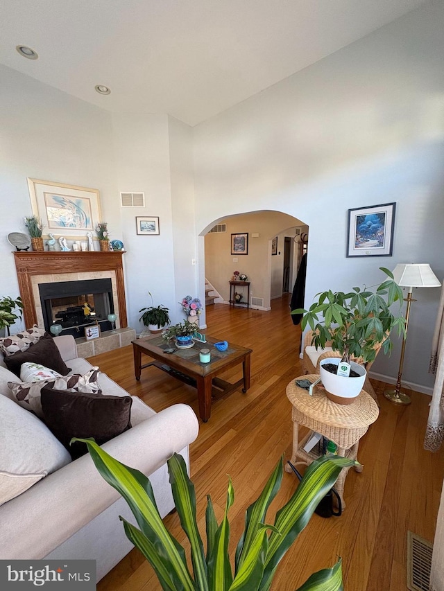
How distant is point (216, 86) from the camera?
3211 millimetres

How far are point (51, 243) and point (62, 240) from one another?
0.51ft

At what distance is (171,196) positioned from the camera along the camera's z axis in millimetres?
3988

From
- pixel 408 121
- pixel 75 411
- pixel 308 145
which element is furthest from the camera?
pixel 308 145

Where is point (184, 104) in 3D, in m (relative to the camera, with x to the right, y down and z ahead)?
(-0.58, -2.93, 3.59)

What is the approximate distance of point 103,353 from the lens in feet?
11.8

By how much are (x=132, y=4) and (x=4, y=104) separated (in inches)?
78.2

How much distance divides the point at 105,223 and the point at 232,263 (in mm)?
3694

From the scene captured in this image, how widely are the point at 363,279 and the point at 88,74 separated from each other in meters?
4.21

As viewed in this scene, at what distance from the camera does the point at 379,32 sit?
7.73 feet

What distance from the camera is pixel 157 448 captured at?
1.07 m

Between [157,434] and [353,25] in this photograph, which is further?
[353,25]

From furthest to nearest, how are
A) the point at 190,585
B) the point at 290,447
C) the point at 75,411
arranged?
the point at 290,447 → the point at 75,411 → the point at 190,585

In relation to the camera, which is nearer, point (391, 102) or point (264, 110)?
point (391, 102)

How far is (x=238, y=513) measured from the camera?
1.33 meters

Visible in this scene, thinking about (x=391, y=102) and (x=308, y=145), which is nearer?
(x=391, y=102)

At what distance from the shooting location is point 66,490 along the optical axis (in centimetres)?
83

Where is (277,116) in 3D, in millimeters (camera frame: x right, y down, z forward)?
(745, -2419, 3166)

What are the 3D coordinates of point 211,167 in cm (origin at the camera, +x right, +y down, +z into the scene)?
(-19, -224, 409)

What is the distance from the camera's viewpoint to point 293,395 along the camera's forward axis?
142cm

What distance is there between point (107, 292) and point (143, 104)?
297 cm

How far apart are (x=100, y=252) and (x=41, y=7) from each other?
8.14ft

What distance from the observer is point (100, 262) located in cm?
371
